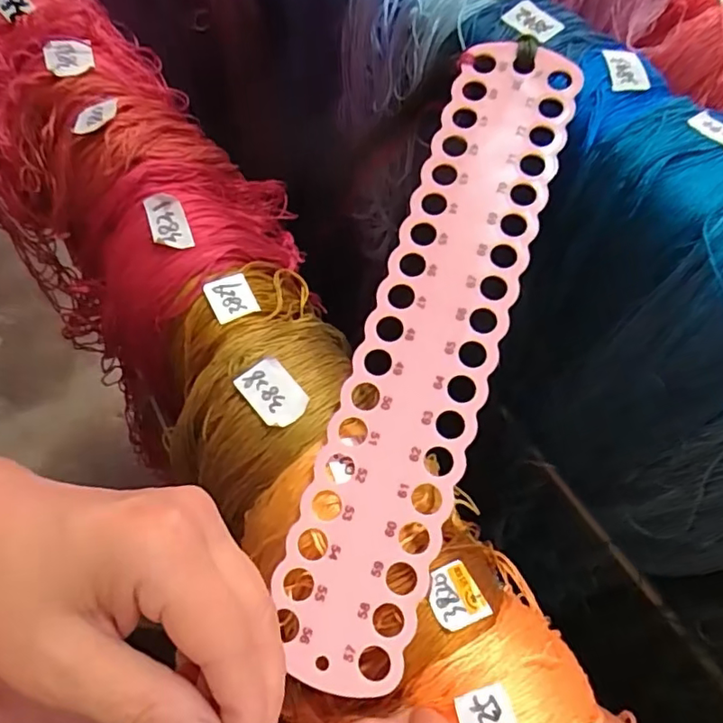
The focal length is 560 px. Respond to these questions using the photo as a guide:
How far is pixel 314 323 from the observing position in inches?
11.47

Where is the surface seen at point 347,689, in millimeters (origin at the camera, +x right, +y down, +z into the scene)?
(-5, 122, 209)

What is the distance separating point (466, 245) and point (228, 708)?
194 mm

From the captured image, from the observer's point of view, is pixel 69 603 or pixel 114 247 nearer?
pixel 69 603

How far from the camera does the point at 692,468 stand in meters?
0.27

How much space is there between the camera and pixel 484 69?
0.880ft

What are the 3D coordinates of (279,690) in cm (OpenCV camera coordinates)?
(-2.5, 10.0, 17.2)

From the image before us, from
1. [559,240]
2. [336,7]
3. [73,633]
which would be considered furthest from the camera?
[336,7]

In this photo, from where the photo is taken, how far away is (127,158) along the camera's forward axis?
0.966ft

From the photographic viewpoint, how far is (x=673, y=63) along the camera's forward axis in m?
0.38

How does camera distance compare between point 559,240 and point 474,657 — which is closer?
point 474,657

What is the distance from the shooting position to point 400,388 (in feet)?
0.78

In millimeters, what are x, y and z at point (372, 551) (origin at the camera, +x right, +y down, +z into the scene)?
(4, 75, 221)

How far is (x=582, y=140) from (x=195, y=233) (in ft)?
0.62

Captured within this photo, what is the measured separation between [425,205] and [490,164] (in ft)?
0.12

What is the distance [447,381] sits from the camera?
0.24m

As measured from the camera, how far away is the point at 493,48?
0.27 meters

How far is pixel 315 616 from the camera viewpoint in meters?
0.22

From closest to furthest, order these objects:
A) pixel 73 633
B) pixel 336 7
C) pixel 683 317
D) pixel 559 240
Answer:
pixel 73 633 → pixel 683 317 → pixel 559 240 → pixel 336 7

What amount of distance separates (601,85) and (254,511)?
9.98 inches

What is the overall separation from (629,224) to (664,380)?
76 mm

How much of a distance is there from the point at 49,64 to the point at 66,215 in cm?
8.9
